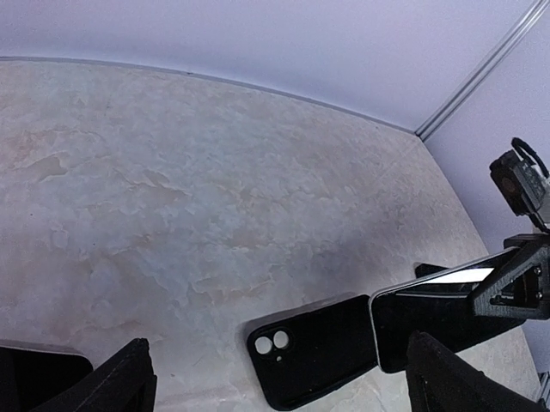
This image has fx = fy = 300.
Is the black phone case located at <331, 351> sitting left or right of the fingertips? For the black phone case located at <331, 351>, it's right.
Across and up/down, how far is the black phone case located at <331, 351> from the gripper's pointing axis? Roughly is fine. To line the gripper up with the black phone case located at <331, 351> in its own frame, it should move 0.05 m to the right and 0.15 m down.
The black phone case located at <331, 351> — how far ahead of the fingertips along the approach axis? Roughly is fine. 0.11 m or so.
